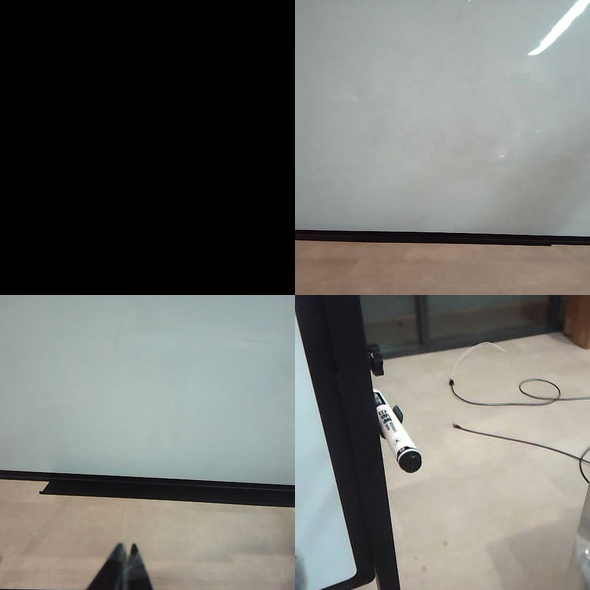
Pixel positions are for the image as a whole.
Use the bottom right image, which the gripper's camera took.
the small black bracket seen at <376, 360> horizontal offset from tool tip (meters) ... 0.060 to the left
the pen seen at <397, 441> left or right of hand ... left
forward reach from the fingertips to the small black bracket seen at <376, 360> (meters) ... 0.166
